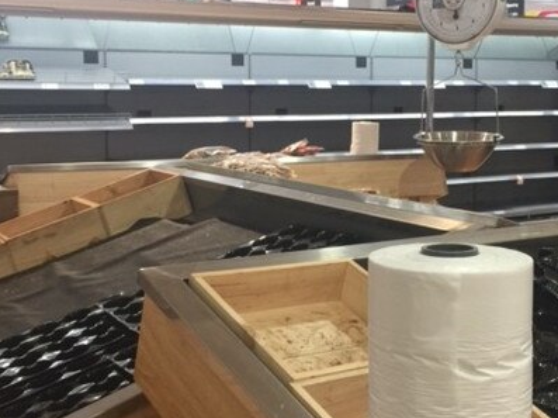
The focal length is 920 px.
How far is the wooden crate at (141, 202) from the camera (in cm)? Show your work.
Edge pixels: (82, 204), (182, 176)
Physical size ≈ 34.6 cm
Size in the image = √((182 - 82)² + (204 - 176)²) = 104 px
Depth = focal length · physical size / size in the image = 920 · 34.6 / 104 = 306.1 cm
